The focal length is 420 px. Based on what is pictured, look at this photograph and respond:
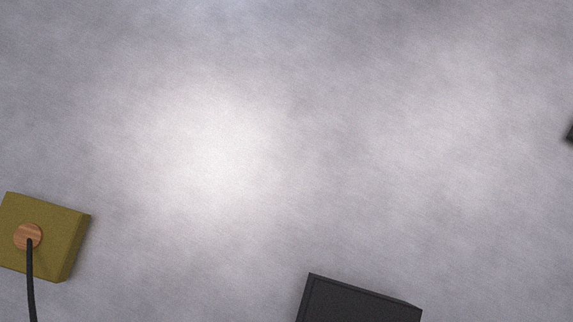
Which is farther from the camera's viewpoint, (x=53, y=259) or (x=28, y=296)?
(x=53, y=259)

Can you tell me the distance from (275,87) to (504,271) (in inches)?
13.50

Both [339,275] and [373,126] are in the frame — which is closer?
[339,275]

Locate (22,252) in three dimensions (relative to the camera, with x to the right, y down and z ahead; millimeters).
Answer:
(-276, 96, 438)

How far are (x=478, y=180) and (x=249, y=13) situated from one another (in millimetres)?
346

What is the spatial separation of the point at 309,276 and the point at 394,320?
9.8cm

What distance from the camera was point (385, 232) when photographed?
1.583ft

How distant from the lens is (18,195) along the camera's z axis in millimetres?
449

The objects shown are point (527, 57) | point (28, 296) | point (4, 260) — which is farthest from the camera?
point (527, 57)

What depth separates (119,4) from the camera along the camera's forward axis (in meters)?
0.518

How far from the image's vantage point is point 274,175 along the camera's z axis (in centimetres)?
48.9

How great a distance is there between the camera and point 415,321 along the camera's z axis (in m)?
0.412

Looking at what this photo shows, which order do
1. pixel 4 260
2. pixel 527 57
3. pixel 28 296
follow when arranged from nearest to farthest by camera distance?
pixel 28 296 → pixel 4 260 → pixel 527 57

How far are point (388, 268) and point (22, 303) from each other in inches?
15.94

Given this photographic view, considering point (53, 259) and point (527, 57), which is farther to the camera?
point (527, 57)

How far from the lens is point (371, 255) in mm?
477

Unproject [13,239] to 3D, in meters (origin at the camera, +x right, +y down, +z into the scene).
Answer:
(-0.284, 0.082, 0.435)

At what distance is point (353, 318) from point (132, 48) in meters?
0.398

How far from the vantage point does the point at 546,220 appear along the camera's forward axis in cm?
49.3

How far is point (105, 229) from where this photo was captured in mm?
471

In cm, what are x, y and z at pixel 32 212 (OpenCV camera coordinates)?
(-27.1, 5.5, 44.6)

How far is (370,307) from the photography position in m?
0.413

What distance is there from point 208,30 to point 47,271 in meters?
0.327
